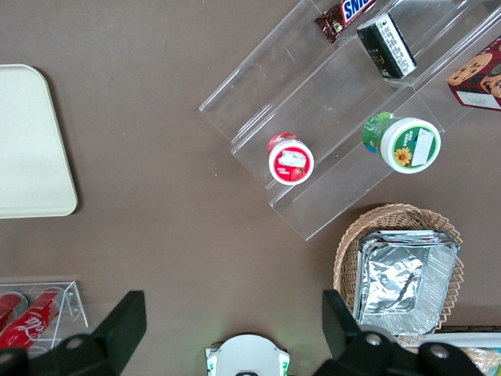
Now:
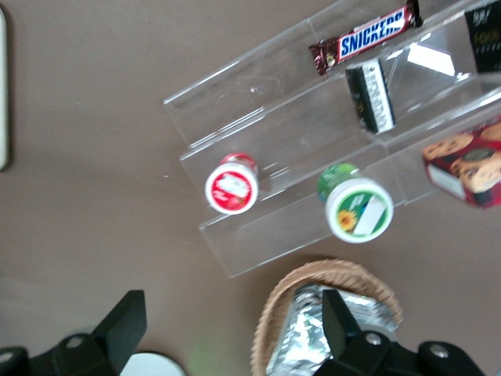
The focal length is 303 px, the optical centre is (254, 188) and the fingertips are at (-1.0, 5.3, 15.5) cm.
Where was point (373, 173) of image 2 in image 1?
[407, 114]
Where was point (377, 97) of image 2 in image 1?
[395, 46]
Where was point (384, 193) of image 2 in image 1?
[429, 124]
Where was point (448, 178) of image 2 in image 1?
[480, 95]
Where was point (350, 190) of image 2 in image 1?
[400, 130]
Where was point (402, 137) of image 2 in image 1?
[425, 74]
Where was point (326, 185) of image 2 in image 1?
[372, 135]
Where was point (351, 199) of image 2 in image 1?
[403, 137]
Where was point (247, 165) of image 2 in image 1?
[296, 139]
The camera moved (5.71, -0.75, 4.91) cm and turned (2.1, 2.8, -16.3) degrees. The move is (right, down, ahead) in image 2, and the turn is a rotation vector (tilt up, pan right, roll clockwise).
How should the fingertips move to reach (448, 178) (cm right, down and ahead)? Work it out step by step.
In image 1: (480, 95)
Lens distortion: small
Corrected for the turn = (480, 95) rotated by (-2.1, -2.8, 16.3) degrees = (471, 172)
Parallax in x = 471 − 448 = 23 px
Pixels from centre = 471 − 254 = 217 px
Depth = (focal length × move right − pixels from centre × move ahead) / parallax = (303 × 5.71 − 217 × 4.91) / 23 = (1730.13 − 1065.47) / 23 = 664.66 / 23 = 28.9 cm
Right of the camera ≈ 18.8 cm
Down from the camera ≈ -1.0 cm
Offset = (right, down, depth) − fingertips = (18.8, -1.0, 28.9) − (-1.0, 5.3, 15.5) = (19.8, -6.3, 13.4) cm
Between the fingers? no
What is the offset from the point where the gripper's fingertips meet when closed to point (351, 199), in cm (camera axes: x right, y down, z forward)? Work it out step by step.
In image 1: (403, 137)
Lens distortion: small
Corrected for the turn = (403, 137) rotated by (-2.1, -2.8, 16.3) degrees = (391, 190)
Parallax in x = 391 − 351 = 40 px
Pixels from centre = 391 − 254 = 137 px
Depth = (focal length × move right − pixels from centre × move ahead) / parallax = (303 × 5.71 − 137 × 4.91) / 40 = (1730.13 − 672.67) / 40 = 1057.46 / 40 = 26.4 cm
Right of the camera = (x − centre x) × depth / focal length = (351 − 254) × 26.4 / 303 = 8.5 cm
Down from the camera = (y − centre y) × depth / focal length = (199 − 188) × 26.4 / 303 = 1.0 cm
Offset = (right, down, depth) − fingertips = (8.5, 1.0, 26.4) − (-1.0, 5.3, 15.5) = (9.5, -4.3, 10.9) cm
Between the fingers? no
